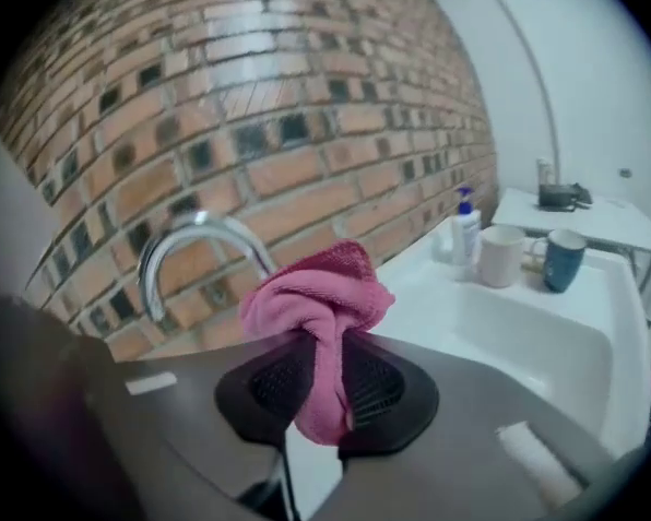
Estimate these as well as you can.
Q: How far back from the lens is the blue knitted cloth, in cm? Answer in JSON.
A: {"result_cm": null}
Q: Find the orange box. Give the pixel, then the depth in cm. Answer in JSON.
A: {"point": null, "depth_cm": null}
Q: What is the distance between the camera and the surface at column 380, row 212, in cm? Answer in JSON.
A: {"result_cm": 31.1}
Q: Do you have the bunched pink cloth in sight? Answer in JSON.
A: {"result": true}
Q: Find the soap bottle. Give the pixel, then the depth in cm. Answer in JSON.
A: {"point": [463, 225], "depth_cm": 27.2}
